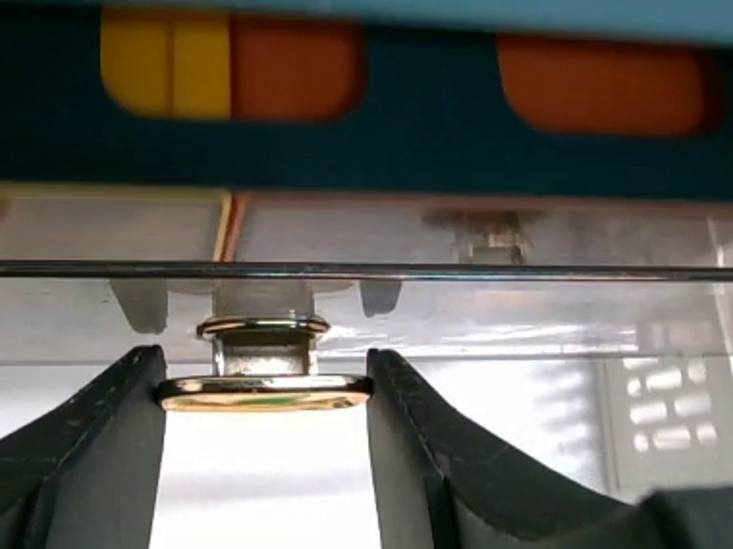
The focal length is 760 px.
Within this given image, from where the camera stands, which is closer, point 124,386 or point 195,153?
point 124,386

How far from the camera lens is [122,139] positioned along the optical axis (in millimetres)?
183

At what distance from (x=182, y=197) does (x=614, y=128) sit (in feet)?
0.401

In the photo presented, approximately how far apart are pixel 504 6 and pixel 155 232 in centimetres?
11.7

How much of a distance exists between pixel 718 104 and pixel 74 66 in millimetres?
182

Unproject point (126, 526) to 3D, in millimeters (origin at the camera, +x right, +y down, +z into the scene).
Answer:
(-36, 37, 108)

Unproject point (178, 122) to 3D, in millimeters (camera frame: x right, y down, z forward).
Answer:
(-48, -39, 188)

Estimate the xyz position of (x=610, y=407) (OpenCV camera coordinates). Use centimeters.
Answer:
(11.3, 6.2, 36.2)

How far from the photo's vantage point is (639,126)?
0.222m

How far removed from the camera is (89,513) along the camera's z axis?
0.090 meters

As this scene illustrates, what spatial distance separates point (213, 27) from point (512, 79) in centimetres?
8.4

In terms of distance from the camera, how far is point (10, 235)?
200 mm

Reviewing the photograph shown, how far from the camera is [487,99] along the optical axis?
0.212 meters

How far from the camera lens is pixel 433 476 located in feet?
0.273

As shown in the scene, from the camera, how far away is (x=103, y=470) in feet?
0.315

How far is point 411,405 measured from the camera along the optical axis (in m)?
0.109

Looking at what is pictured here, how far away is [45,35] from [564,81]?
14.2cm

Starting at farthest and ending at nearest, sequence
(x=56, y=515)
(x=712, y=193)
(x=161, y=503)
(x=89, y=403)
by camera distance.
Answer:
(x=161, y=503) → (x=712, y=193) → (x=89, y=403) → (x=56, y=515)

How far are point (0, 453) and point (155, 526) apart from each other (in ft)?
0.768

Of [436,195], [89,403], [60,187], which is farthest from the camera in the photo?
[436,195]

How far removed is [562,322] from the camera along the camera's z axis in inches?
6.26

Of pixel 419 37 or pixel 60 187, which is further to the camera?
pixel 419 37

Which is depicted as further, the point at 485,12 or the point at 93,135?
the point at 93,135
